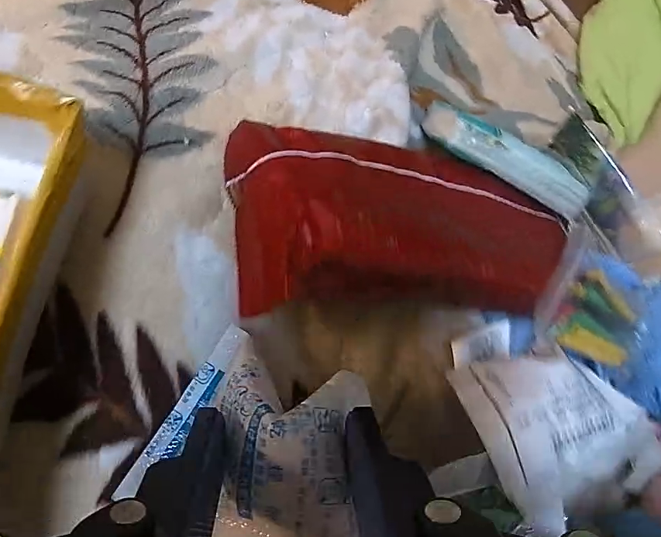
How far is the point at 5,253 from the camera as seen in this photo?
11.3cm

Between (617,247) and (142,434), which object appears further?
(617,247)

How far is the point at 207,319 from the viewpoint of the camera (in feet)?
0.51

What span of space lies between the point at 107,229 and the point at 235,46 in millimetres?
107

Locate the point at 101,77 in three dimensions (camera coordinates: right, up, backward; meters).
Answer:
(-0.094, 0.082, -0.173)

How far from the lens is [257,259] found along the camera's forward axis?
0.14 meters

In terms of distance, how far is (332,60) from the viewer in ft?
0.71

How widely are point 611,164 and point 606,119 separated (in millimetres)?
168

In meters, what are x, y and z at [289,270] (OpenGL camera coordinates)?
(-0.012, -0.001, -0.135)

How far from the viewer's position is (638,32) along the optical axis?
1.012ft

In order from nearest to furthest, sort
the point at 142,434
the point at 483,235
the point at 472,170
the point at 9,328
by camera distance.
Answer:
the point at 9,328, the point at 142,434, the point at 483,235, the point at 472,170

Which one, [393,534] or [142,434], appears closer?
[393,534]

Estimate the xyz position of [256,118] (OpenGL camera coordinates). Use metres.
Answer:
(-0.030, 0.063, -0.190)

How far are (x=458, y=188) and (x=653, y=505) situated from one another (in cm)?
18.8

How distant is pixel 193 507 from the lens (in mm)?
78

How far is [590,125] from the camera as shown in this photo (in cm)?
28.0

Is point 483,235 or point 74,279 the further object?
point 483,235

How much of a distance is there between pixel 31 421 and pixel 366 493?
0.352 ft

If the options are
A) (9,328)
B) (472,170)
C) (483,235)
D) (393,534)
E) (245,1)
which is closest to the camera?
(393,534)

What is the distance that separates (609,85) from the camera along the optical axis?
1.019 feet

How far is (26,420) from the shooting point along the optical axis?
0.12 meters

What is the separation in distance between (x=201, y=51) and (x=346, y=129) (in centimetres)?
7.5

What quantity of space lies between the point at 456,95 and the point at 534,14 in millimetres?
178
